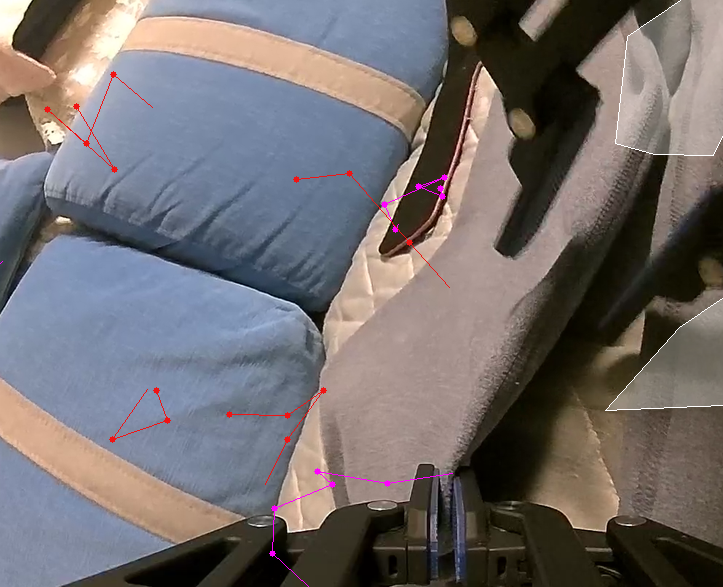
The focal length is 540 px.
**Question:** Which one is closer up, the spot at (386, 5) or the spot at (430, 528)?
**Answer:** spot at (430, 528)

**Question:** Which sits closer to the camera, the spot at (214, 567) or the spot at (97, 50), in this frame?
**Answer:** spot at (214, 567)

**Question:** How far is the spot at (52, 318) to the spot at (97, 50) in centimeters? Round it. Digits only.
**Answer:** 35

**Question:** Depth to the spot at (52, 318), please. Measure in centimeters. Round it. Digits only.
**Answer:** 40

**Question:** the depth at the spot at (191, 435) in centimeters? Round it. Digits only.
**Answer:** 38

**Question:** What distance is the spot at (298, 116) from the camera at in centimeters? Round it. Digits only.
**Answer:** 44

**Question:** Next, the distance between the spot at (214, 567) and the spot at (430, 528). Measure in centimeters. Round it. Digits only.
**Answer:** 4

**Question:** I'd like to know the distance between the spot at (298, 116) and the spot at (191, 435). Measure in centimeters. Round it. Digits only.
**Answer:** 27

